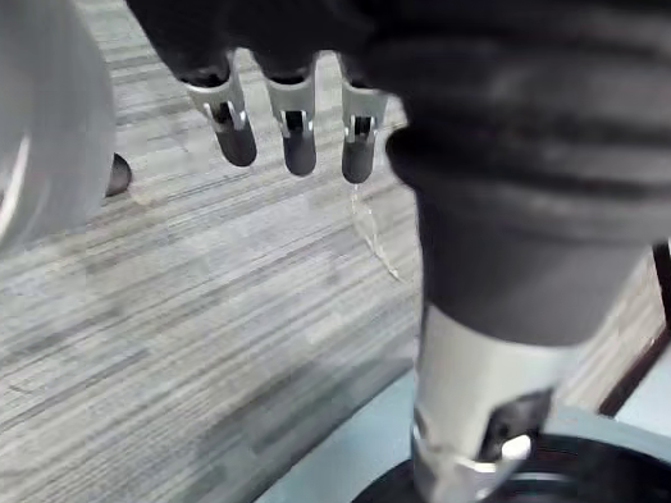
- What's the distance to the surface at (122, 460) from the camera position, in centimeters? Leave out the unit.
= 50.8
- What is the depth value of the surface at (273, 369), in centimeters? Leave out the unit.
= 61.7
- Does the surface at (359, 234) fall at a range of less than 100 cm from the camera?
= yes
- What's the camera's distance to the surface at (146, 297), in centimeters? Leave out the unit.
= 53.0
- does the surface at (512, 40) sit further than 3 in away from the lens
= no
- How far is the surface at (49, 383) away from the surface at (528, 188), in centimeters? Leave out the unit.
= 59.0
